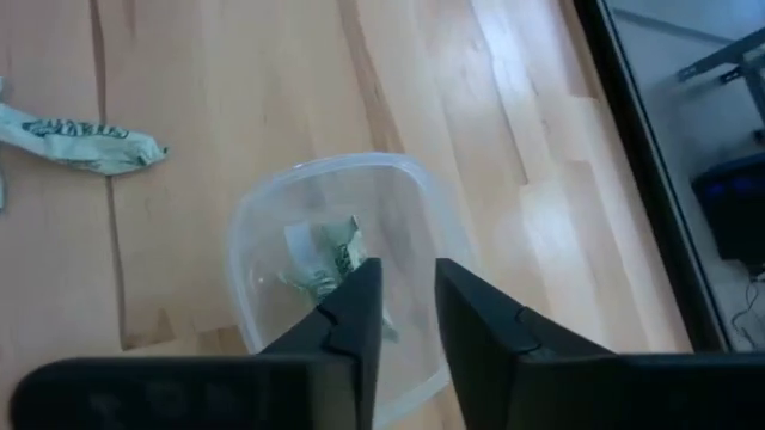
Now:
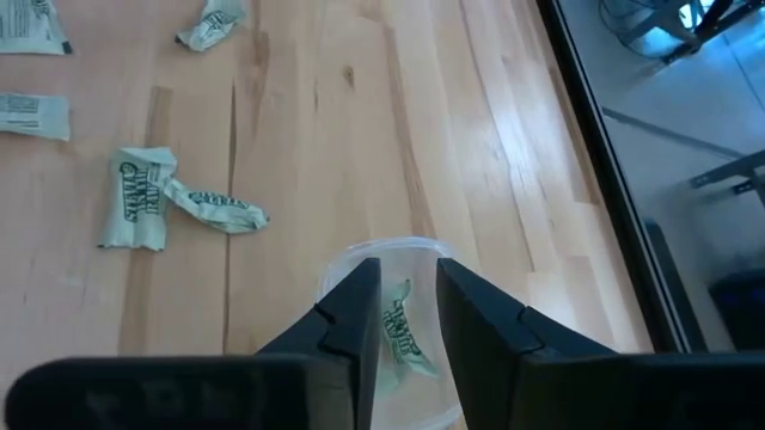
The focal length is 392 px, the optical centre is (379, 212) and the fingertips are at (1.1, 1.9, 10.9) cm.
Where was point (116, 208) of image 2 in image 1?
out of view
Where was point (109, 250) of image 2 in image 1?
out of view
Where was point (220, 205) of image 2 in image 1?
[81, 136]
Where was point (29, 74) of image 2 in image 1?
out of view
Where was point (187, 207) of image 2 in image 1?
[22, 143]
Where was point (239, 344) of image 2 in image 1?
[143, 320]
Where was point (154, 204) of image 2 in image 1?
out of view
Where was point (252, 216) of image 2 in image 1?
[137, 148]
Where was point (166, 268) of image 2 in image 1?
[14, 231]
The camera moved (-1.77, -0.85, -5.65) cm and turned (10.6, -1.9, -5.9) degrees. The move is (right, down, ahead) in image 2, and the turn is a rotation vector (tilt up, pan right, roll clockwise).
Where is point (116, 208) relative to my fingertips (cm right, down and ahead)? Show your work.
In image 1: out of view, so can't triangulate
Depth by eye ≈ 18.6 cm
Right of the camera = (x − centre x) × depth ÷ focal length = (116 − 379) × 18.6 ÷ 392 = -12.5 cm
Down from the camera = (y − centre y) × depth ÷ focal length = (208 − 212) × 18.6 ÷ 392 = -0.2 cm
Offset = (right, down, depth) − fingertips = (-12.5, -0.2, 18.6) − (1.1, 1.9, 10.9) = (-13.6, -2.1, 7.7) cm
Between the fingers? no
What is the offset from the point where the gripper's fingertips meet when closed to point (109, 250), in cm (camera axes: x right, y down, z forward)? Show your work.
In image 1: out of view, so can't triangulate
Depth by eye ≈ 18.2 cm
Right of the camera ≈ -12.7 cm
Down from the camera ≈ 1.8 cm
Offset = (right, down, depth) − fingertips = (-12.7, 1.8, 18.2) − (1.1, 1.9, 10.9) = (-13.8, -0.1, 7.3) cm
Between the fingers? no
